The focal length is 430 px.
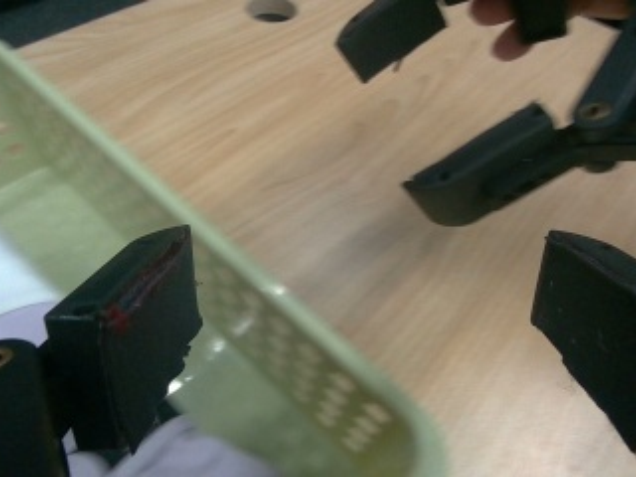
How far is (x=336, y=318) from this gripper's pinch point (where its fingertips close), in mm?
128

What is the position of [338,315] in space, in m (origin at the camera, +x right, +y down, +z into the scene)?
(0.012, 0.042, 0.237)

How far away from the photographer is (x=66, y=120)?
0.200 metres

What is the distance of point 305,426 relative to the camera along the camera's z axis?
20.1 centimetres

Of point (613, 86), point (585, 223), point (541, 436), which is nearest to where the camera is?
point (613, 86)

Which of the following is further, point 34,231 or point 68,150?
point 34,231

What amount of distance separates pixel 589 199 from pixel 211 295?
26.7 centimetres

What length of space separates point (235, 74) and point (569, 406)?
32.6 cm

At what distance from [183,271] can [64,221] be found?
0.209 metres

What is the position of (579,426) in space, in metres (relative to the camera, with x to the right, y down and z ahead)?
(0.131, 0.094, 0.211)

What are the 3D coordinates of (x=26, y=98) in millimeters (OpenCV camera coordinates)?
(-152, -73, 226)

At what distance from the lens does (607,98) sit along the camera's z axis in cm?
10.3

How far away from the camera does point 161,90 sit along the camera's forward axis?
337 millimetres

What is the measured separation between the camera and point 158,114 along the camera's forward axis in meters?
0.321

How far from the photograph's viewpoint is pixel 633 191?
308 millimetres

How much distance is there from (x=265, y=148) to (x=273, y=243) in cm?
8.2

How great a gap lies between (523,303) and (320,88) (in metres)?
0.223

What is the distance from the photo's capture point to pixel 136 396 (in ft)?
0.229

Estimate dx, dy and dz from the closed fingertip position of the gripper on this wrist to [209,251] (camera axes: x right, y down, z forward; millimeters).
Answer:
(-53, -3, 53)

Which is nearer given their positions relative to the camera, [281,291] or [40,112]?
[281,291]

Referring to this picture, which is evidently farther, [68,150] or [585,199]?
[585,199]

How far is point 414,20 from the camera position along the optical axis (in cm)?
16.8

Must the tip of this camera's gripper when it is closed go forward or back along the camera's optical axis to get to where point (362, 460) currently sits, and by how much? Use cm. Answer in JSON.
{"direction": "forward", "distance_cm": 6.6}

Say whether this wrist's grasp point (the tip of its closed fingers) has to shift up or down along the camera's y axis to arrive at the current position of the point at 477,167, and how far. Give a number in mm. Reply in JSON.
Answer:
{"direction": "up", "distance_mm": 26}

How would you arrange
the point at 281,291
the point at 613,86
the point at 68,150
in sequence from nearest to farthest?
1. the point at 613,86
2. the point at 281,291
3. the point at 68,150

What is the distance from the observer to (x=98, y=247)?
0.816ft

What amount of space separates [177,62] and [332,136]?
0.151 meters
